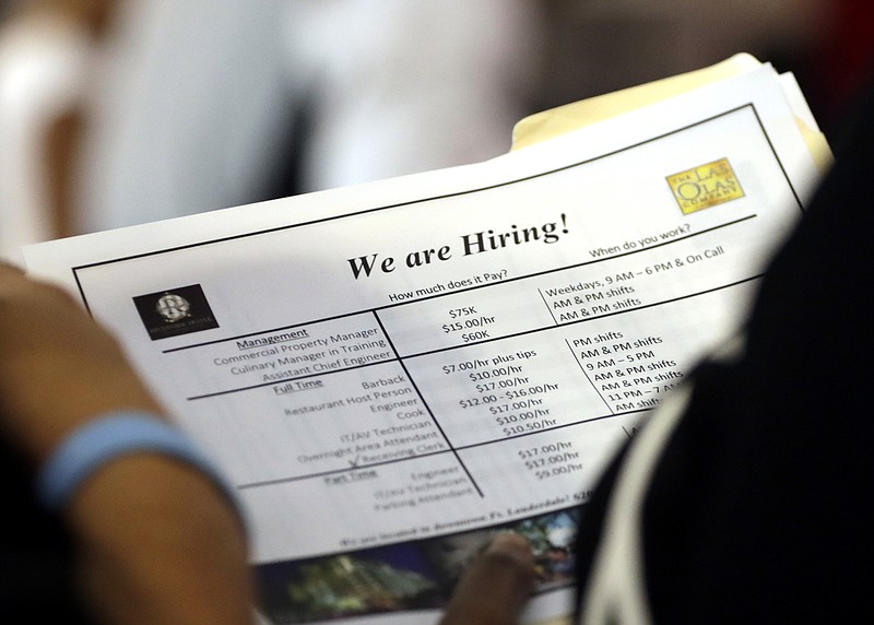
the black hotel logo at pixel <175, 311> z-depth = 427 millimeters.
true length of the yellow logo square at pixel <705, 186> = 19 millimeters.
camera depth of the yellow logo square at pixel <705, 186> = 443 millimeters.
